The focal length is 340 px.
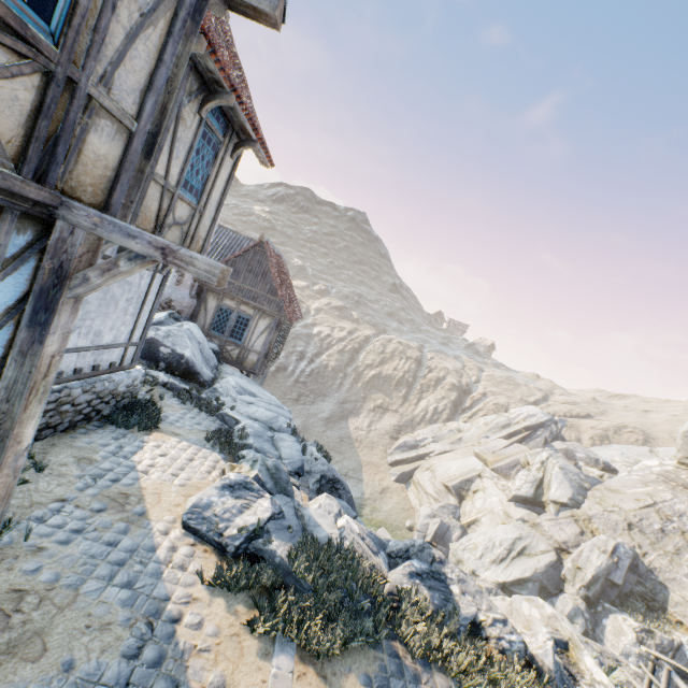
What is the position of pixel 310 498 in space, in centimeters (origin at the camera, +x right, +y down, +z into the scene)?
(-79, 359, 801)

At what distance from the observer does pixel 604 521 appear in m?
22.1

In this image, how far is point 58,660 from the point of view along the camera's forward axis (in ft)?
10.9

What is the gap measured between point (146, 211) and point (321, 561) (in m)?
6.50

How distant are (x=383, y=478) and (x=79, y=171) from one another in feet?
107

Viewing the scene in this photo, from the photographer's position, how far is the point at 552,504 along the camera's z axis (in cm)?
2436

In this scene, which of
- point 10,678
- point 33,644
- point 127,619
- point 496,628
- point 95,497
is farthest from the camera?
point 496,628

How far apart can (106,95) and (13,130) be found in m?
0.92

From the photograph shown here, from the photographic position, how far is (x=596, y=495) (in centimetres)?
2442

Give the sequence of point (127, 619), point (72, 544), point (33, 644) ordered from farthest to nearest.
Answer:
point (72, 544), point (127, 619), point (33, 644)

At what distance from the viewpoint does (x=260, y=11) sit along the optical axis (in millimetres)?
3902

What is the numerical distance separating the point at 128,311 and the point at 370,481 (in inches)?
1103

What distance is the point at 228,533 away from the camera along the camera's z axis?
5477 millimetres

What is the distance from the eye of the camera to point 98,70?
2.86 m

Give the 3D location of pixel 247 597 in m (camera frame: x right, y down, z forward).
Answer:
(-1.34, 3.54, 4.80)

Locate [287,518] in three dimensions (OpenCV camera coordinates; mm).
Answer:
(-1032, 3196, 6293)

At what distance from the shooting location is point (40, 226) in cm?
313

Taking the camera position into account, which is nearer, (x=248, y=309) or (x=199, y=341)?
(x=199, y=341)

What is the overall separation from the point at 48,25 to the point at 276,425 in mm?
9355

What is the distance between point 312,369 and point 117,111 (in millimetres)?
41244

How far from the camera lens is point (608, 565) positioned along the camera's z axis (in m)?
18.8

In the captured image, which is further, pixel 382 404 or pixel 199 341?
pixel 382 404

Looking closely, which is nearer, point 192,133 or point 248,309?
point 192,133
